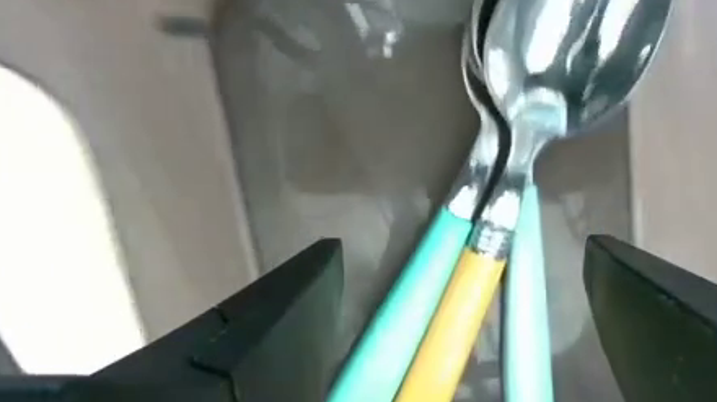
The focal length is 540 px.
Prompt: The spoon at (579,18): offset from the fingertips, in the hand frame? Answer in millimetres.
Response: 27 millimetres right, 46 millimetres up and 41 millimetres forward.

